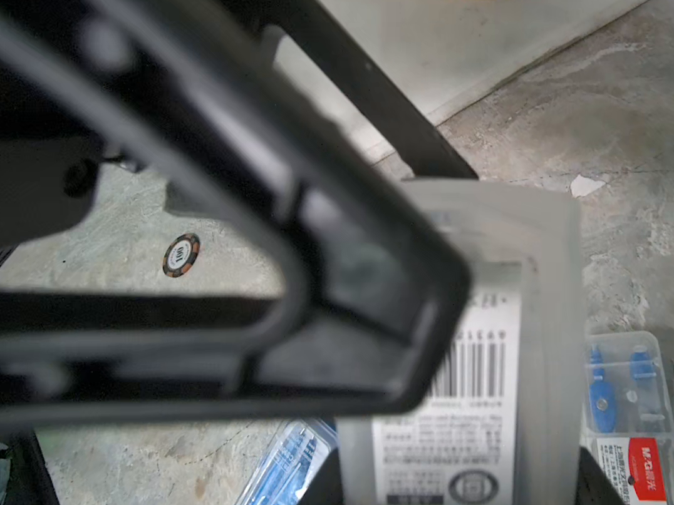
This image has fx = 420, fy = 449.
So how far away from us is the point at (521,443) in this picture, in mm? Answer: 65 mm.
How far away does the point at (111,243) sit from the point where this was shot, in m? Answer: 0.497 m.
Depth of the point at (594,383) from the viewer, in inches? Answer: 7.8 in.
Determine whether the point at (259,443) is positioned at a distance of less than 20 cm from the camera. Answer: No.
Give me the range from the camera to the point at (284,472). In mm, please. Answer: 269 mm.
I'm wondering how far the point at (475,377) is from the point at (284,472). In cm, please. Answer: 23.4 cm.
